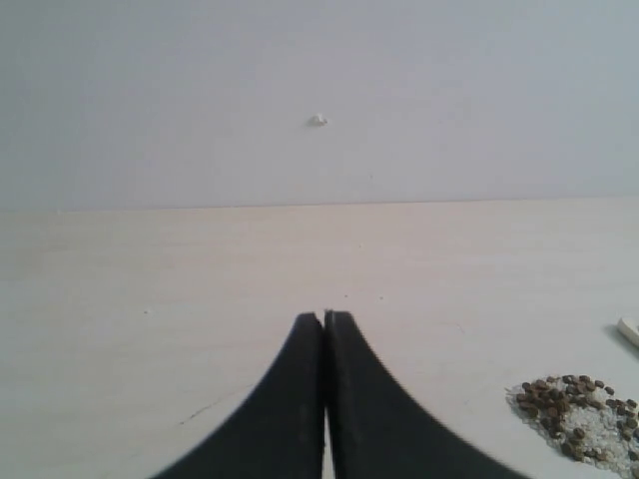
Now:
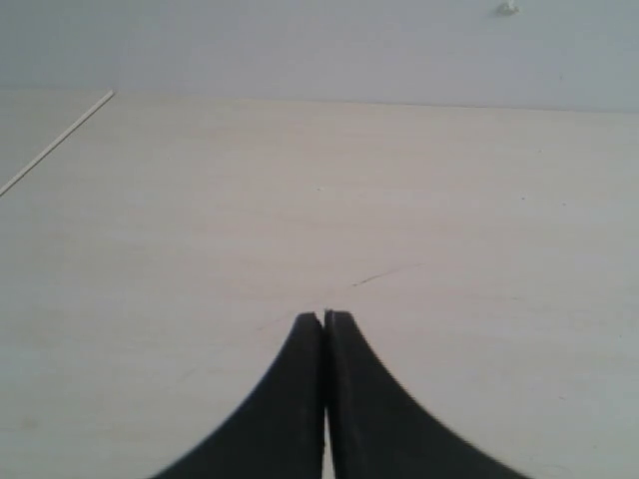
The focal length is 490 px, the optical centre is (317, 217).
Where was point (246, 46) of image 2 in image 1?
[60, 160]
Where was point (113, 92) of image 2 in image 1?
out of view
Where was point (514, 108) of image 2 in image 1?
[336, 204]
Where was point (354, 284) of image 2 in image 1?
[181, 423]
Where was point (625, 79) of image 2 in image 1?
[421, 175]
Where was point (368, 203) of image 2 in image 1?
[198, 321]
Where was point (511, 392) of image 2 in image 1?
out of view
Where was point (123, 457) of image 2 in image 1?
out of view
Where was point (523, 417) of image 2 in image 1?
out of view
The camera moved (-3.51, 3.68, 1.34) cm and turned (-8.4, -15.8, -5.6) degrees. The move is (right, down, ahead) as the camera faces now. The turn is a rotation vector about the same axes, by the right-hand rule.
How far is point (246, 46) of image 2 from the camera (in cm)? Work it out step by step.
Match in image 1: (60, 160)
Lens distortion: small
Without the rotation = (60, 160) rotated by (8.4, 15.8, 5.6) degrees = (218, 77)
Parallax in y = 77 - 46 = 31 px
Pixels from centre = 77 - 217 = -140 px
Depth = (focal length * move down - pixels from centre * move ahead) / parallax = (490 * 3.68 - (-140) * 1.34) / 31 = (1803.2 - (-187.6)) / 31 = 1990.8 / 31 = 64.2 cm
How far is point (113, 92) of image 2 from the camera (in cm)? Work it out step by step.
Match in image 1: out of view, so can't triangulate
Estimated depth ≈ 70.2 cm
